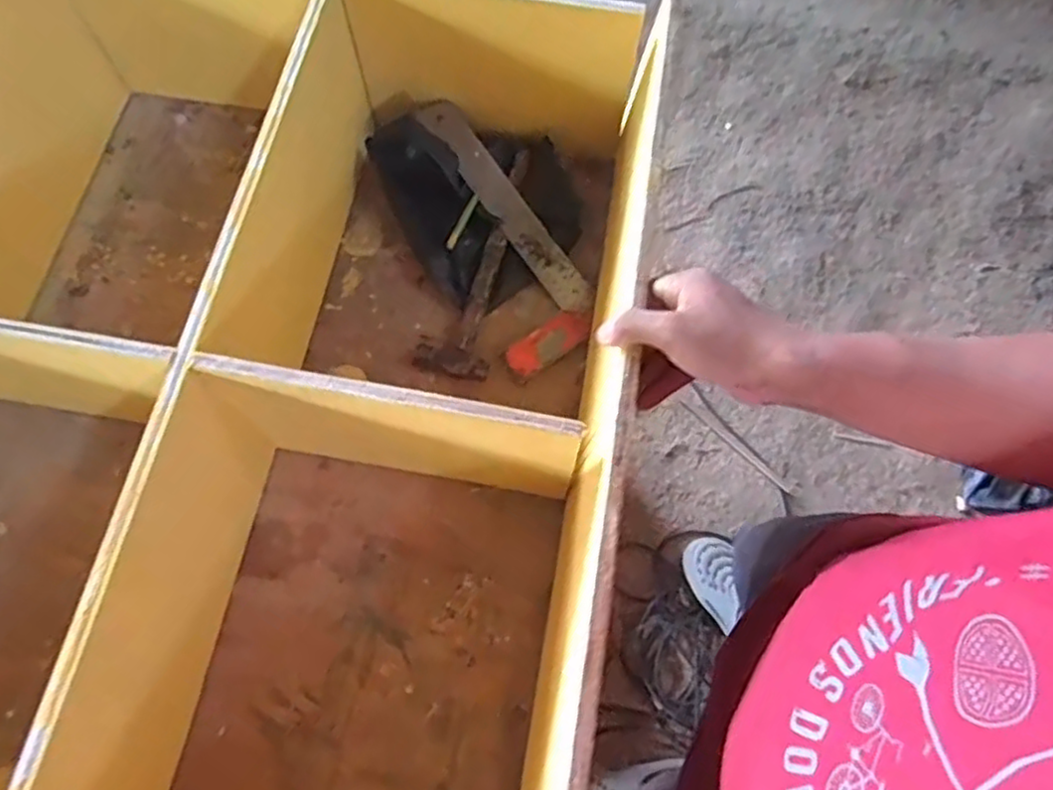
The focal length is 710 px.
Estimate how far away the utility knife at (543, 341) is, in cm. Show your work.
Edges: (509, 368), (590, 315)
Actual size parallel to the image plane ≈ 9.8 cm
Apparent size = √((590 − 509)² + (368 − 315)²) = 97 px
Depth = focal length × actual size ÷ apparent size = 710 × 9.8 ÷ 97 = 71.7 cm
